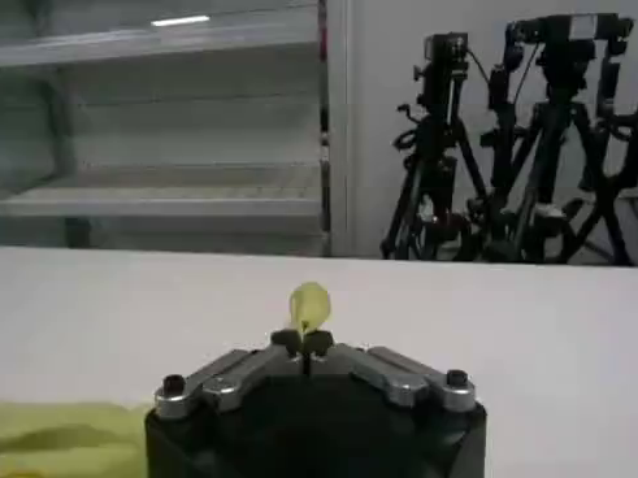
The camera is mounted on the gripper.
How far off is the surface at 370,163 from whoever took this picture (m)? around 1.438 m
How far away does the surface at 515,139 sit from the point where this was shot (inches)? around 39.2 in
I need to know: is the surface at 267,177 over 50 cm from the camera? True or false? true
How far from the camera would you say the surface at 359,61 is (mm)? around 1354 mm
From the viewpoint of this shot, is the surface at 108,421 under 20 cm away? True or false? false
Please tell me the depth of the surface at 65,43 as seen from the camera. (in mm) around 921 mm
